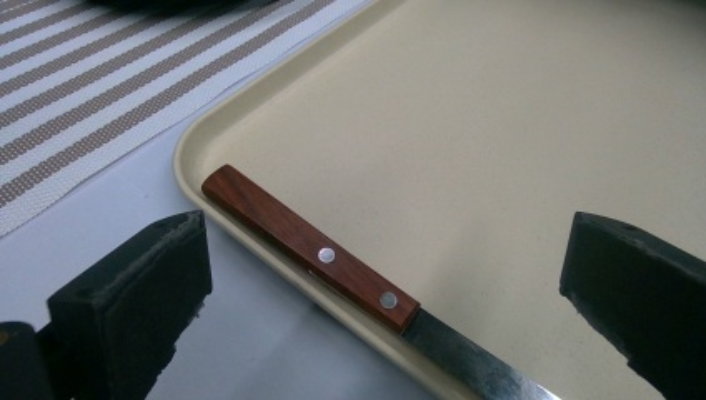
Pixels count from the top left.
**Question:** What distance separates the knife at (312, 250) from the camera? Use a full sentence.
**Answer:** The estimated depth of the knife at (312, 250) from the camera is 13.4 centimeters.

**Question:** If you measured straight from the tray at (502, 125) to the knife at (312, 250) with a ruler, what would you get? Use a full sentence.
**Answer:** As the crow flies, the tray at (502, 125) to the knife at (312, 250) is 12.5 centimeters.

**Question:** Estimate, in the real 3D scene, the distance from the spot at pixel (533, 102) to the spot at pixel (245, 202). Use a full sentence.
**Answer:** Going straight from the spot at pixel (533, 102) to the spot at pixel (245, 202) covers 16.8 centimeters.

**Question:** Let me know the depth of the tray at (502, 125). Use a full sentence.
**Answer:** As far as I can tell, the tray at (502, 125) is 19.2 centimeters from the camera.

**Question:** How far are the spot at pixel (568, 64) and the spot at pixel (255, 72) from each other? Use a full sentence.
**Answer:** The segment joining the spot at pixel (568, 64) and the spot at pixel (255, 72) has a length of 19.5 centimeters.

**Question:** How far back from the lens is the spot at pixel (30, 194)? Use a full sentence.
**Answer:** The spot at pixel (30, 194) lies at roughly 15.4 centimeters from the camera.

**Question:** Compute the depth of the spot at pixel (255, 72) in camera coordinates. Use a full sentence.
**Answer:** In this image, the depth of the spot at pixel (255, 72) is roughly 20.8 centimeters.

